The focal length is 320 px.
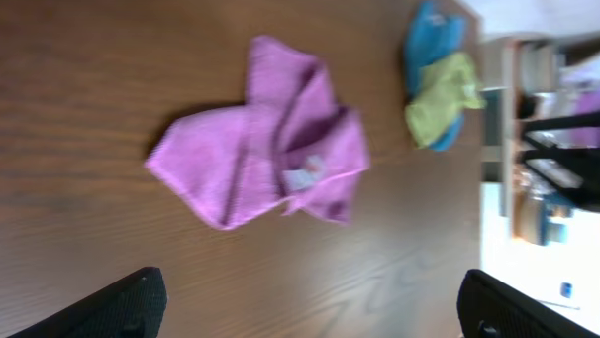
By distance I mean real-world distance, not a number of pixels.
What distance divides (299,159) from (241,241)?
98mm

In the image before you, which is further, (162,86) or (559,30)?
(559,30)

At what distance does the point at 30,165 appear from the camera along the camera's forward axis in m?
0.201

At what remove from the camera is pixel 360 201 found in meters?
0.459

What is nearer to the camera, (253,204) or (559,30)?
(253,204)

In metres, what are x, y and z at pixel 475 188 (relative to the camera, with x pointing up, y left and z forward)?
(-0.053, -0.473, 0.848)

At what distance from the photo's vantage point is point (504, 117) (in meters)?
1.073

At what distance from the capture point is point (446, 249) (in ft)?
2.317

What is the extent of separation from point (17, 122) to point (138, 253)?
115mm

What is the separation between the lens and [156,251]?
0.845 ft

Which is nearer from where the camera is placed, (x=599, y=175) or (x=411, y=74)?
(x=599, y=175)

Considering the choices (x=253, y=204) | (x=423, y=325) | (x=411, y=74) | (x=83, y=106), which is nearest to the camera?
(x=83, y=106)

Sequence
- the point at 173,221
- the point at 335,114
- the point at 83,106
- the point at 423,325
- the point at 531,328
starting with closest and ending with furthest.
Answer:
the point at 531,328 < the point at 83,106 < the point at 173,221 < the point at 335,114 < the point at 423,325

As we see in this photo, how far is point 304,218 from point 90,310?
1.034ft

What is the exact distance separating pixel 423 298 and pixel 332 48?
0.507m

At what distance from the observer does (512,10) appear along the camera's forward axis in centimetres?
84.7

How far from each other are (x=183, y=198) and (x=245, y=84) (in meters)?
0.122

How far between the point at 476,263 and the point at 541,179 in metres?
0.625

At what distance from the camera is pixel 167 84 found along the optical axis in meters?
0.260

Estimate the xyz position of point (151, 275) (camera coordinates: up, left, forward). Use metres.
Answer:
(-0.029, 0.041, 0.090)

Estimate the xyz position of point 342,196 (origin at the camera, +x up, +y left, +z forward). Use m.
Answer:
(-0.036, -0.055, 0.416)

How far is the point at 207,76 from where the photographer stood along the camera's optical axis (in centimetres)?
28.4

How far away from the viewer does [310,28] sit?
14.77 inches
